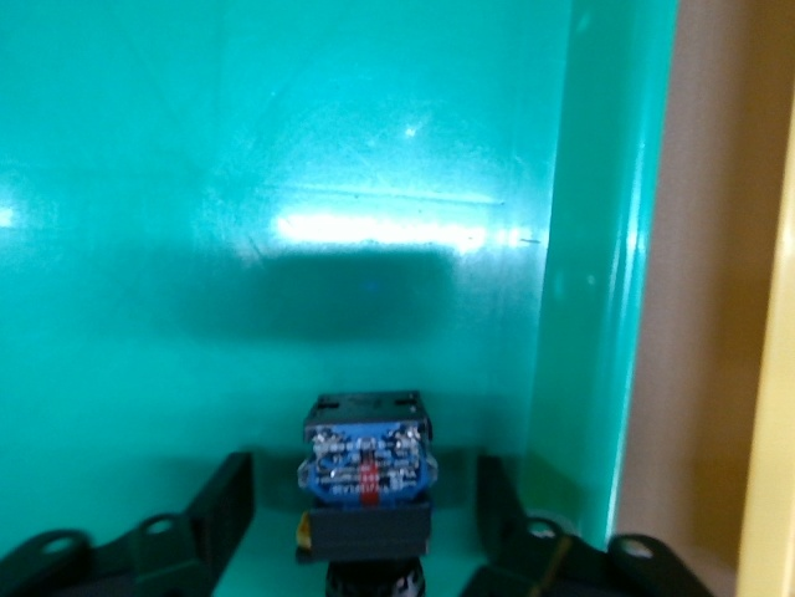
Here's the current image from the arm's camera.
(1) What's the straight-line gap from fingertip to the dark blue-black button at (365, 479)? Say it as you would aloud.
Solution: thirty-eight millimetres
